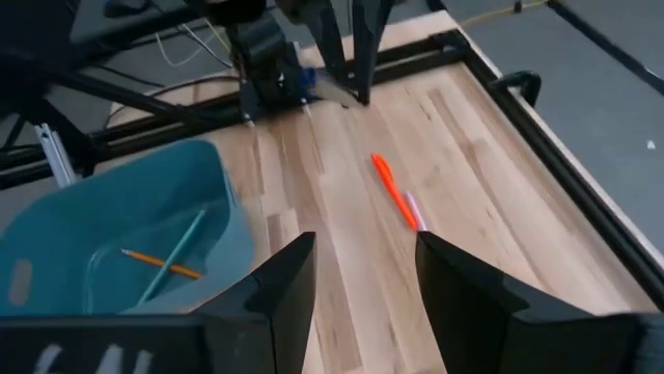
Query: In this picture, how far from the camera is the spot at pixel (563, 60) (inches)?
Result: 74.8 inches
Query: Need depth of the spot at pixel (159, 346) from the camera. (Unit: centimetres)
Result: 3.5 centimetres
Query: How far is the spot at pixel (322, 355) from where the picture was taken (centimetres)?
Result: 38.5 centimetres
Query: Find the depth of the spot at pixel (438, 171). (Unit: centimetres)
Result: 50.6 centimetres
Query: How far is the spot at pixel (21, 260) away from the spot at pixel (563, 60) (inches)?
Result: 93.8 inches
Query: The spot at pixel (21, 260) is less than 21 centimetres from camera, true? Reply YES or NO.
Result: NO
